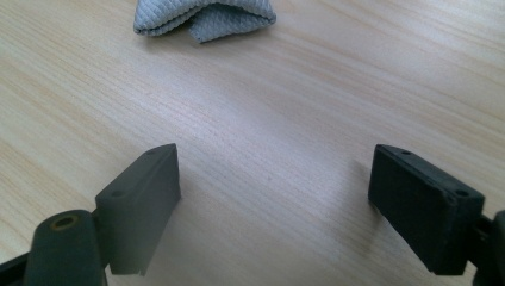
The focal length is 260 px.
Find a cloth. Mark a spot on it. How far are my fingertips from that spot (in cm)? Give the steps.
Where the fingertips would meet: at (272, 157), depth ≈ 11.2 cm
Cloth: at (205, 16), depth ≈ 12.3 cm
Forward = object depth − fingertip depth = 12.3 − 11.2 = 1.1 cm
Right of the fingertips ≈ -3.1 cm
Down from the fingertips ≈ -6.7 cm
Distance = √(forward² + right² + down²) = √(1.1² + (-3.1)² + (-6.7)²) = 7.5 cm
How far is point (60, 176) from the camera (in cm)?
10.8
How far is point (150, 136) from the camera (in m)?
0.114
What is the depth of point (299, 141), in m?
0.113
